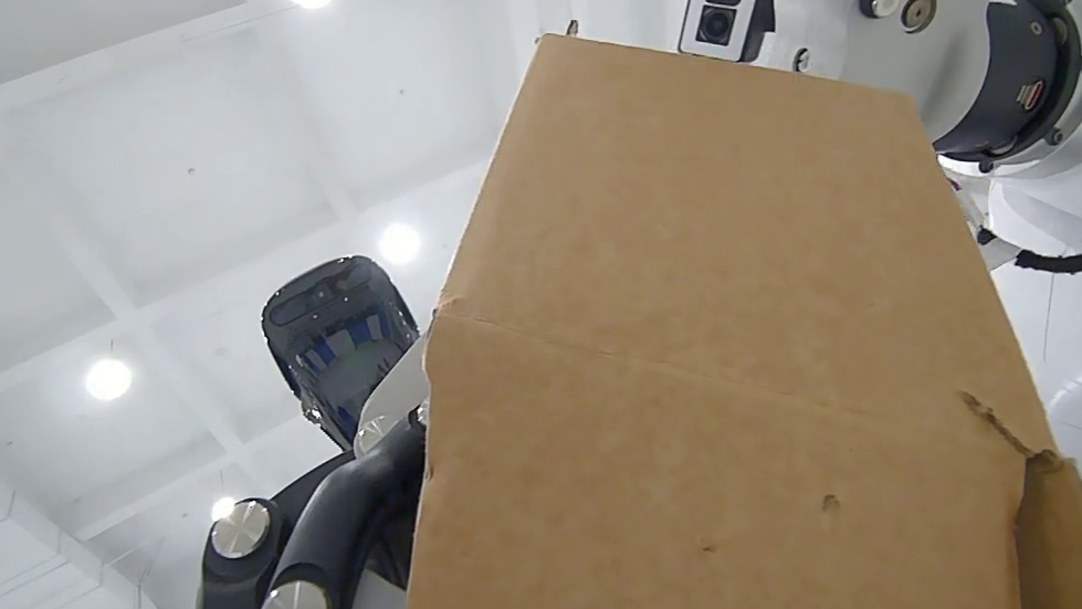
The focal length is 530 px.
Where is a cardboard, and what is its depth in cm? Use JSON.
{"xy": [720, 495], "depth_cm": 5.7}
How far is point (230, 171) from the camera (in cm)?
360.7
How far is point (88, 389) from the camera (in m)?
3.923
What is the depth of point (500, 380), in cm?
6.2
